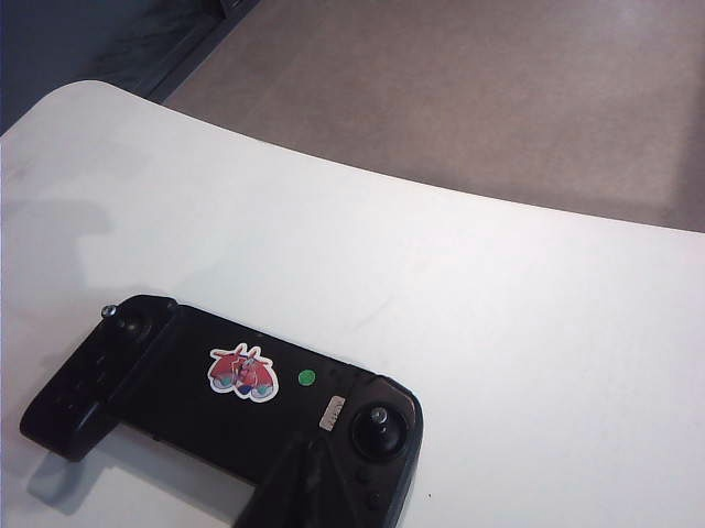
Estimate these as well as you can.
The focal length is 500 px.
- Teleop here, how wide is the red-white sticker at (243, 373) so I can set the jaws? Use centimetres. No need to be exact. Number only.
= 3
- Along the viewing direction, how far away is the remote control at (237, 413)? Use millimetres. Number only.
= 286
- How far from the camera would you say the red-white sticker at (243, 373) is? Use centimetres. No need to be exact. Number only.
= 30
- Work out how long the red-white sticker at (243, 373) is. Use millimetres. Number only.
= 44
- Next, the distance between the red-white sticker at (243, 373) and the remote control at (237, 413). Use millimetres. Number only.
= 24
